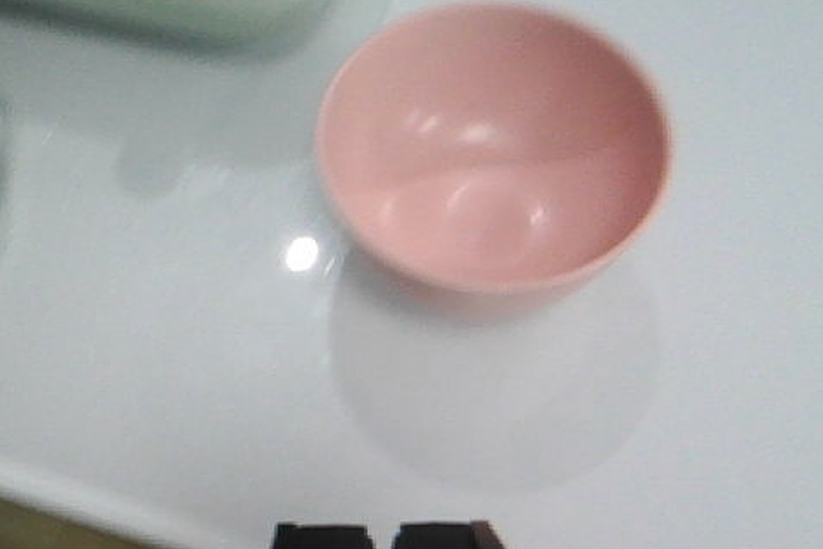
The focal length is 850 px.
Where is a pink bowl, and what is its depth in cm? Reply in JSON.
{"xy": [494, 144], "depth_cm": 38.1}
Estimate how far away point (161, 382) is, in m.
0.343
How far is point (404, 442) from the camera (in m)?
0.332
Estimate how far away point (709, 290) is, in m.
0.364
